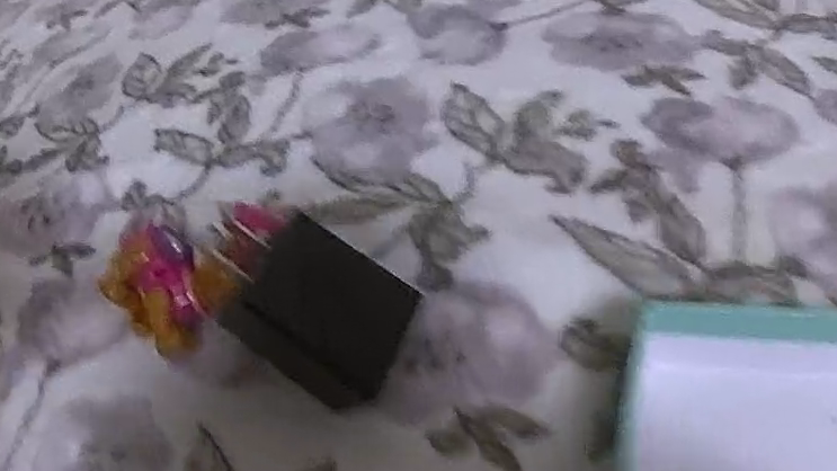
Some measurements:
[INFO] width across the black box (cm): 5.1
